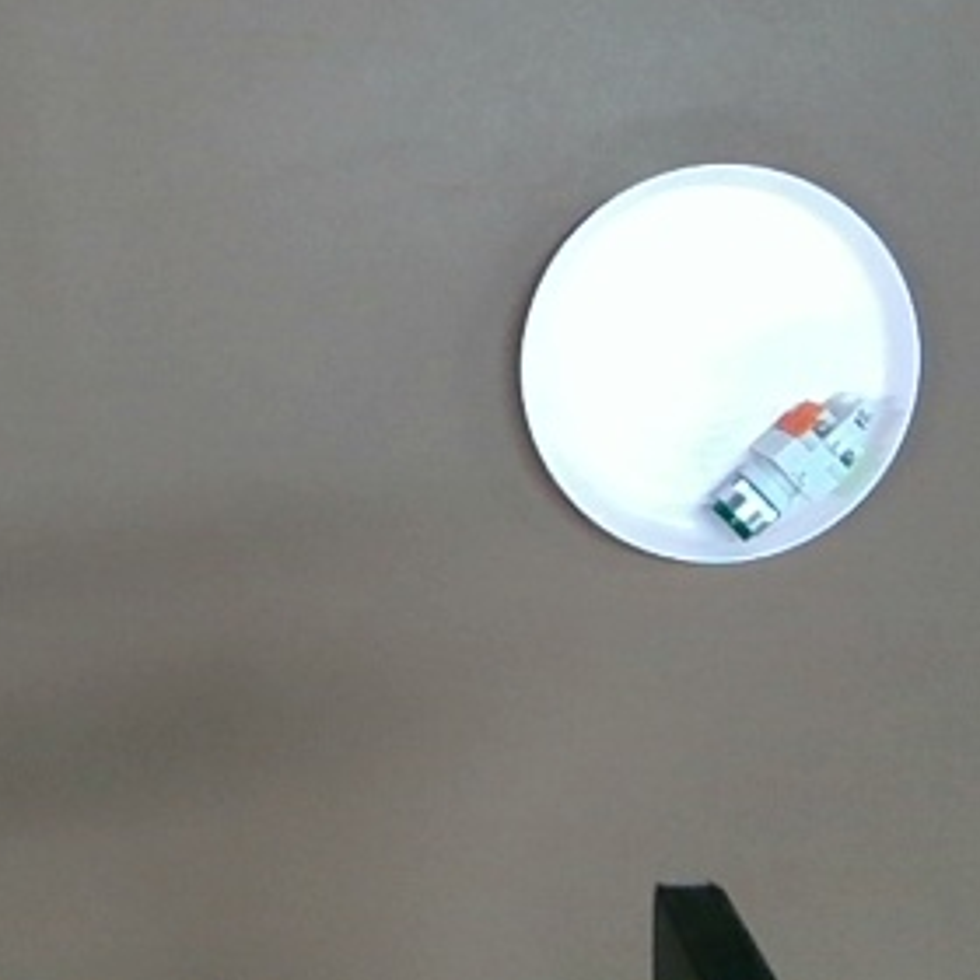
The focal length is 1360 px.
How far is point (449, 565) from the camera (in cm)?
64.9
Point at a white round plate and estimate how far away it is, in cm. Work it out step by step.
Location: (656, 334)
Opposite edges: (519, 365), (922, 365)
Size in the image = 922 - 519 = 403 px
Real size ~ 18.6 cm
Distance = focal length * real size / size in the image = 1360 * 18.6 / 403 = 62.8 cm
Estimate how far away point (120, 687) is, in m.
0.655
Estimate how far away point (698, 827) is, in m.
0.664
